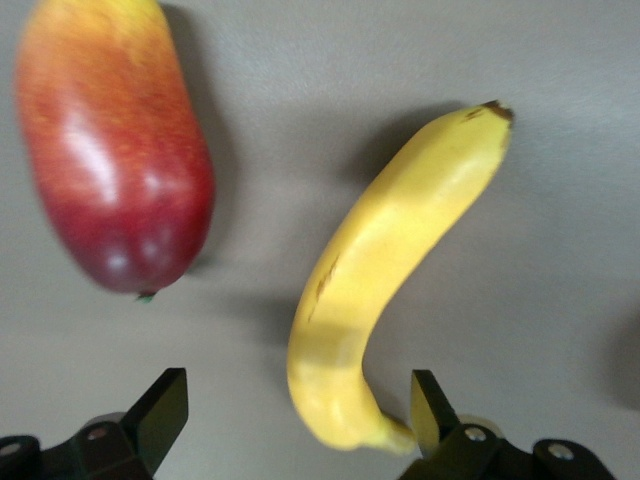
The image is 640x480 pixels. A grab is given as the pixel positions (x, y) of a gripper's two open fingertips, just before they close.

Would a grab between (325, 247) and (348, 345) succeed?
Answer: No

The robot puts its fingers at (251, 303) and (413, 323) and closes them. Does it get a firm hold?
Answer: Yes

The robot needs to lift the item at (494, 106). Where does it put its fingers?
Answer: [[275, 287], [400, 303]]

